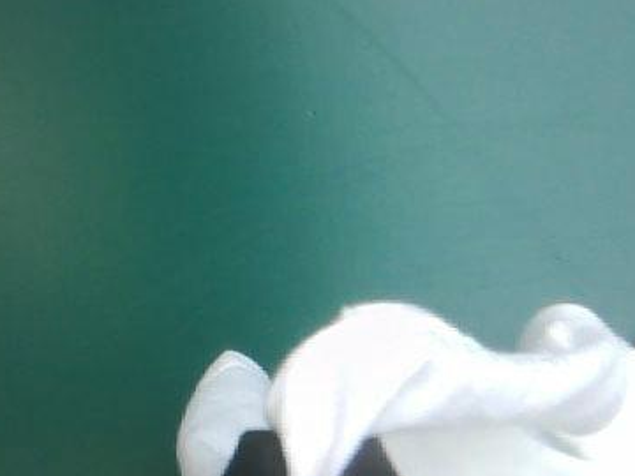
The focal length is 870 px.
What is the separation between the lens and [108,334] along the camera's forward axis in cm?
30.2

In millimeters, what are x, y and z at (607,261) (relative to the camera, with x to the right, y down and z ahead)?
(94, 8, 285)

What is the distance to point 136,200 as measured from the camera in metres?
0.32

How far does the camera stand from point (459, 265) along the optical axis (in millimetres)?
292

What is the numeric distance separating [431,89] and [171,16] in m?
0.10

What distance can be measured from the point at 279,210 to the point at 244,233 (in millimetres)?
15

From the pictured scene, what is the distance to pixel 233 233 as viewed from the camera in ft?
1.01

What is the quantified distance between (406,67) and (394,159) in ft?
0.12

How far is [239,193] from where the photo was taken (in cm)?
31.2

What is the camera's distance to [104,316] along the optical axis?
0.30m

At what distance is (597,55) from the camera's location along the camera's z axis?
0.31 m

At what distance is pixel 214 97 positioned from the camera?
0.33 metres

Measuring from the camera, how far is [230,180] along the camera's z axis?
1.030 ft

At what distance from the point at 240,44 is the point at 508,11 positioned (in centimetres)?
9.9

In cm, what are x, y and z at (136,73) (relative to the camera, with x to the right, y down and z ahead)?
(-6.9, -6.3, 33.4)

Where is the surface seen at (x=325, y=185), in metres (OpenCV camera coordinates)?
(0.003, -0.018, 0.308)

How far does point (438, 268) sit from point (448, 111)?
0.06 meters
